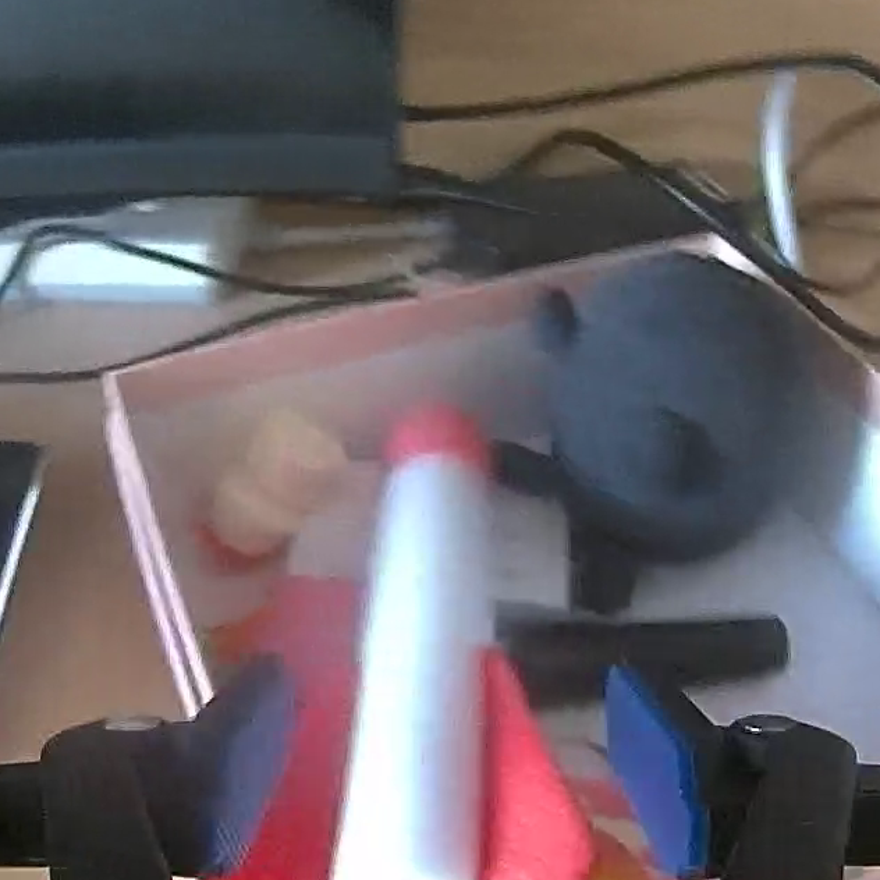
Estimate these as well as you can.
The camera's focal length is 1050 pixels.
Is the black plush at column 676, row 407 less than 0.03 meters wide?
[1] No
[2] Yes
[1] No
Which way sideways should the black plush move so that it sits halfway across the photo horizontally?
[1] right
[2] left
[2] left
